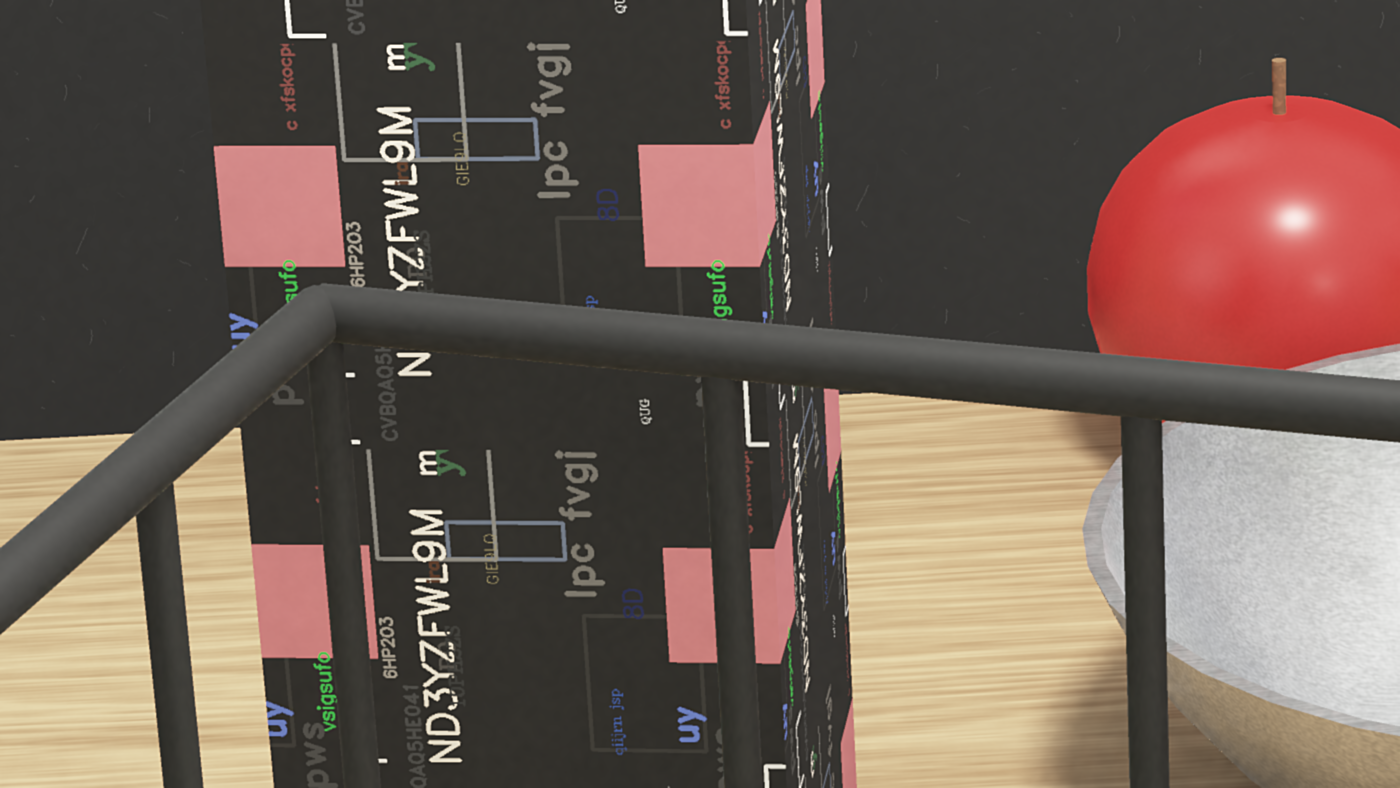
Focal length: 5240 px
Tell me if the surface at x=254, y=753 is nearer to the camera than 60 cm. True or false?
False
Tell me if the surface at x=837, y=593 is nearer to the camera than 170 cm. True or false?
True
Tell me if the surface at x=402, y=68 is nearer to the camera than 120 cm. True or false?
True
Tell me if the surface at x=423, y=516 is nearer to the camera than 30 cm. True or false?
False
